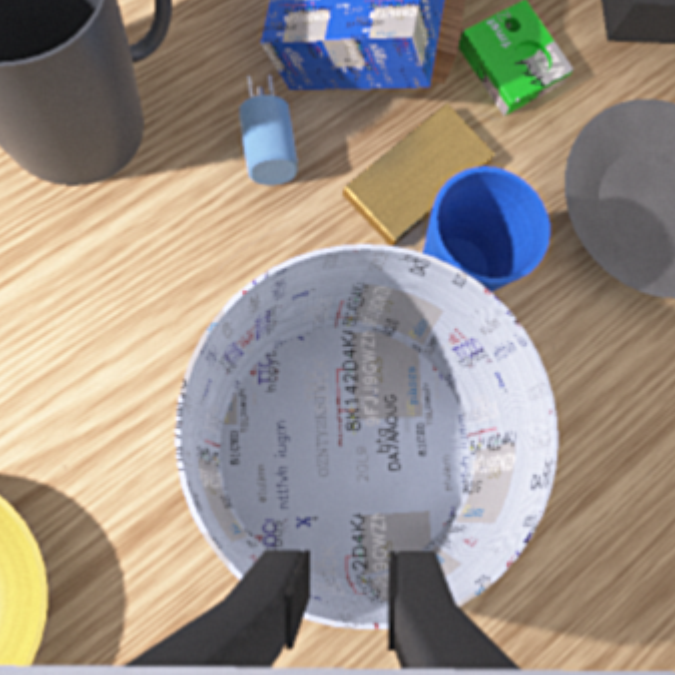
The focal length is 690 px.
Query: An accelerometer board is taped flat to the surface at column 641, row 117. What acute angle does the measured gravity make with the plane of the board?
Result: 64°.
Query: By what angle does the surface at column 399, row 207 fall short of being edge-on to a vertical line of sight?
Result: 90°.
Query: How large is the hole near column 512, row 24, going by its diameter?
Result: 0.012 m.
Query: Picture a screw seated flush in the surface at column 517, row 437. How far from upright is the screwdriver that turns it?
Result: 86°.
